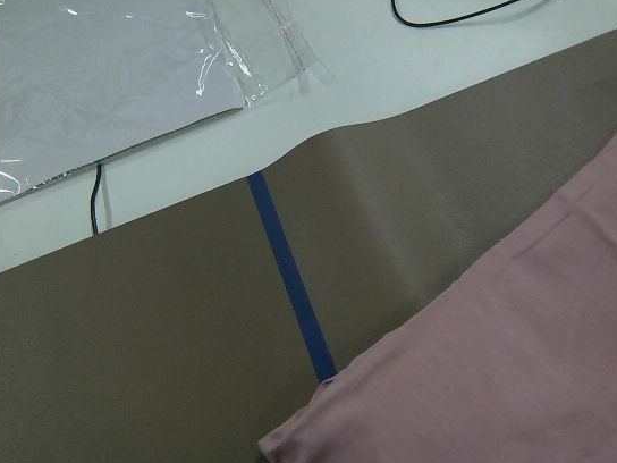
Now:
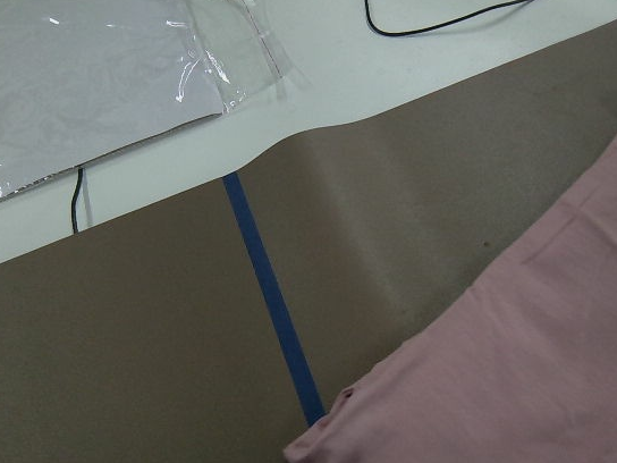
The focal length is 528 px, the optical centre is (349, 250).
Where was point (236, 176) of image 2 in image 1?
[261, 176]
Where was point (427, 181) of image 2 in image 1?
[461, 182]
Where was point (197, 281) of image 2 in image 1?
[222, 287]
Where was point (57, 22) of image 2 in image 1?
[75, 12]
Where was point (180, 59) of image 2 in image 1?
[200, 51]
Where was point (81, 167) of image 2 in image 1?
[99, 163]
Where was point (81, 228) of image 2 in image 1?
[101, 228]
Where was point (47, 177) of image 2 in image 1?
[65, 173]
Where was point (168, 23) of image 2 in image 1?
[188, 14]
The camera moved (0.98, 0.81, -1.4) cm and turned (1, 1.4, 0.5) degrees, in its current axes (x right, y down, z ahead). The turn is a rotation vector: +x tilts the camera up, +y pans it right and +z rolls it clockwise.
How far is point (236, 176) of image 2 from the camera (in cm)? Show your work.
Same point in image 1: (261, 176)
Lens distortion: small
Corrected for the turn = (261, 176) rotated by (-1, -1.4, -0.5) degrees = (247, 186)
Shift in x = 247 - 236 = 11 px
Pixels from centre = 247 - 349 = -102 px
Depth = (focal length * move right - pixels from centre * move ahead) / shift = (528 * 0.98 - (-102) * (-1.4)) / 11 = (517.44 - 142.8) / 11 = 374.64 / 11 = 34.1 cm
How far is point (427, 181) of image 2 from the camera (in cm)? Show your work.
Same point in image 1: (461, 182)
Lens distortion: small
Corrected for the turn = (461, 182) rotated by (-1, -1.4, -0.5) degrees = (447, 191)
Shift in x = 447 - 427 = 20 px
Pixels from centre = 447 - 349 = 98 px
Depth = (focal length * move right - pixels from centre * move ahead) / shift = (528 * 0.98 - 98 * (-1.4)) / 20 = (517.44 - (-137.2)) / 20 = 654.64 / 20 = 32.7 cm
